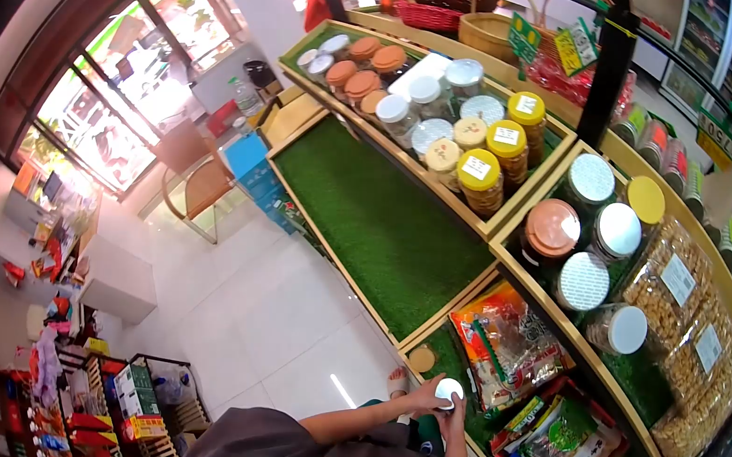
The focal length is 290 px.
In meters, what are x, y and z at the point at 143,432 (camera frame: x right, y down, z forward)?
(-1.122, 1.032, 0.837)

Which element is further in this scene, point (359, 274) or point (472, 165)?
point (359, 274)

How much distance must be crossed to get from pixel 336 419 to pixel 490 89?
0.803m

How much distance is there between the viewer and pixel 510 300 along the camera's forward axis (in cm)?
73.0

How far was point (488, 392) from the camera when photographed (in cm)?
68.3

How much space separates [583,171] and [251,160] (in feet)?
5.029

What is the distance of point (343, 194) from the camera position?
1.207 m

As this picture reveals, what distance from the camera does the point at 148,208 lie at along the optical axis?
8.326 feet

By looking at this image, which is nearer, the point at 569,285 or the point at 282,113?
the point at 569,285

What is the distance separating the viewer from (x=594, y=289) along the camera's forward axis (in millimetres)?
360

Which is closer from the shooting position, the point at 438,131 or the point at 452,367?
the point at 438,131

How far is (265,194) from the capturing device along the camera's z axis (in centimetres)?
163.5

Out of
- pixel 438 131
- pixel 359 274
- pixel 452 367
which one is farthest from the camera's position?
pixel 359 274

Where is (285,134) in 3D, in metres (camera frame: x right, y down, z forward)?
(-0.479, -0.567, 1.627)

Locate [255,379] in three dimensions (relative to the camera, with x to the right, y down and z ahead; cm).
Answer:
(-72.6, 99.6, 160.9)

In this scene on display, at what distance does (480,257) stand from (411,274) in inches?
9.52

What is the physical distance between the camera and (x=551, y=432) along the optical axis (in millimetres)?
499

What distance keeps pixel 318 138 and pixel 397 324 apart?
99.4 cm

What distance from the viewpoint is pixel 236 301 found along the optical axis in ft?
6.044

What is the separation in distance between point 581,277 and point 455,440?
0.477 metres

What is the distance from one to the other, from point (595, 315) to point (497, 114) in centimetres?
44.7

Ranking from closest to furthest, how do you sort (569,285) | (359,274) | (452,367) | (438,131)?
(569,285) < (438,131) < (452,367) < (359,274)

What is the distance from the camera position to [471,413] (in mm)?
750
